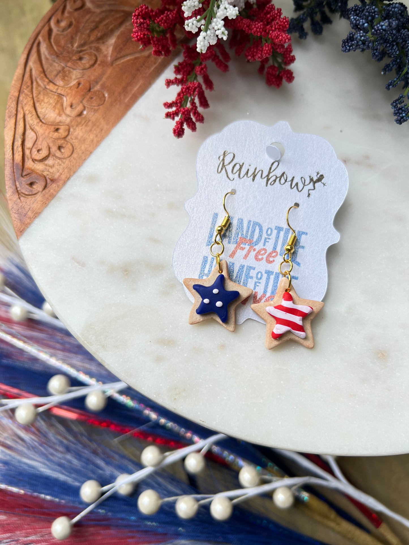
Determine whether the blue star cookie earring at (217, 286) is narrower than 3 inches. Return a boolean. true
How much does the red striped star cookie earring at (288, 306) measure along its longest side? 2.2 inches, roughly.
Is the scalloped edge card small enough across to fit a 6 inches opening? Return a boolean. true
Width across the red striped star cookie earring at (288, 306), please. Looks like 1.1 inches.
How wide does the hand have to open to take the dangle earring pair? 2.1 inches, roughly.
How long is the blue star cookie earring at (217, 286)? 2.1 inches end to end.
